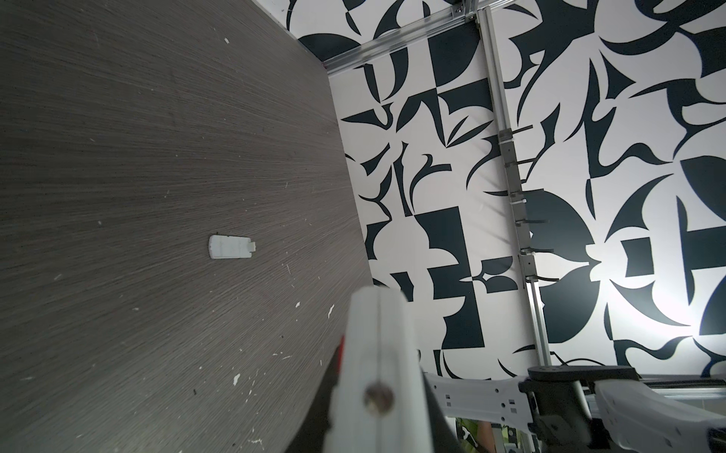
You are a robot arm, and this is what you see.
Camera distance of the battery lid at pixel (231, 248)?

31.0 cm

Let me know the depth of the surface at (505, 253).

74.1 cm

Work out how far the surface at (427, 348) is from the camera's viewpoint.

84.5 cm

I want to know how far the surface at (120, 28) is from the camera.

23.8 cm

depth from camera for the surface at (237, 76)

37.8 cm

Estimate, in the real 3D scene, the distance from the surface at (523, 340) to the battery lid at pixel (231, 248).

83.3 cm

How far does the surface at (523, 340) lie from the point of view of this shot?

76.2 cm

